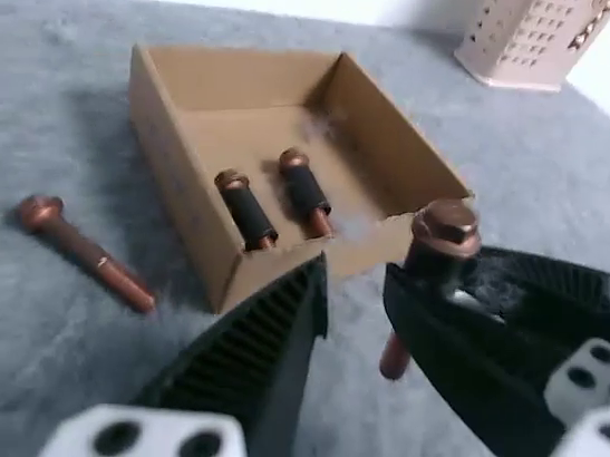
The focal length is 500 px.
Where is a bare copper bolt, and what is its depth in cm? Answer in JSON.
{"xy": [40, 212], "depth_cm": 22.2}
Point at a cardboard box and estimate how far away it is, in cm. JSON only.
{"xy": [214, 110], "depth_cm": 32.8}
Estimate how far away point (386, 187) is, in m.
0.34
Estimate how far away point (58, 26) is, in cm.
33.5
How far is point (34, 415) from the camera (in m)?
0.17
